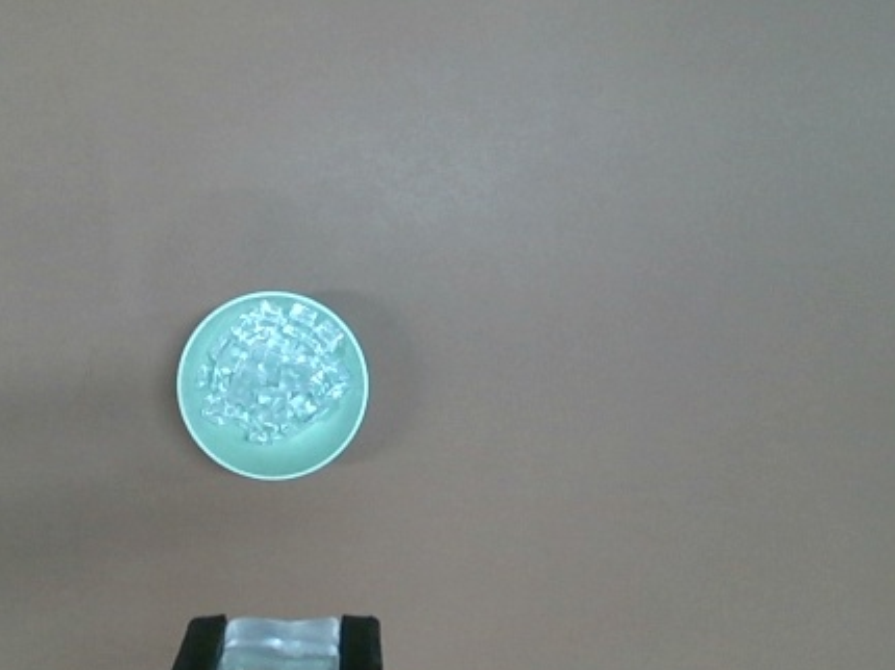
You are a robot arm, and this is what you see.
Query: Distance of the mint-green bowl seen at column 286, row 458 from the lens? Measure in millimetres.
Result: Roughly 596 mm from the viewpoint.
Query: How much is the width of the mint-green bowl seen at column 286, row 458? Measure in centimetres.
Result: Looks like 13.6 cm.
